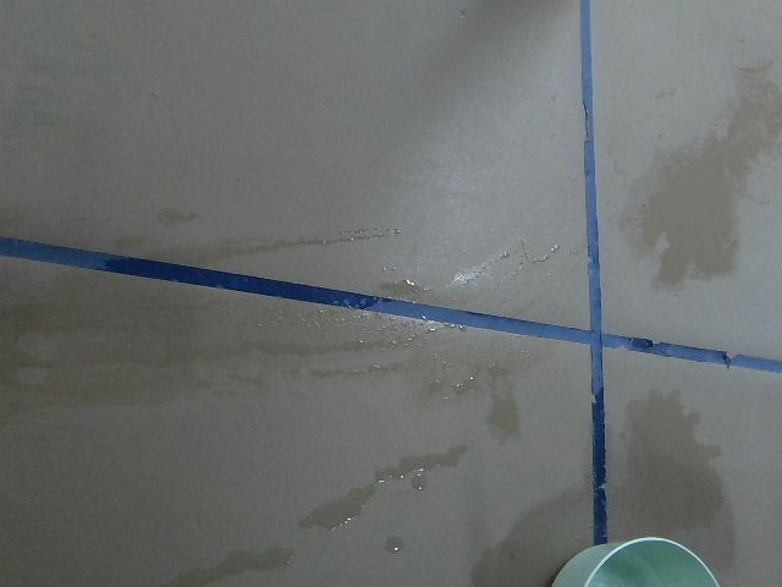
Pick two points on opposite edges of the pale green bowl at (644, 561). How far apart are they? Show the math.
Actual span ≈ 8.0 cm
Edge pixels: (568, 561), (701, 561)
Span in the image = 701 - 568 = 133 px
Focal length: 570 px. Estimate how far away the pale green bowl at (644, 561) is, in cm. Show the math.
Depth = focal length × actual span / span in the image = 570 × 8.0 / 133 = 34.3 cm
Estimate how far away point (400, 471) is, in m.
0.34
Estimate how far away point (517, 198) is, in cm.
41.7
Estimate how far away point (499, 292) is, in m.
0.39
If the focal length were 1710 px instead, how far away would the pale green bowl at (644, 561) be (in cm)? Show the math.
Depth = focal length × actual span / span in the image = 1710 × 8.0 / 133 = 102.9 cm
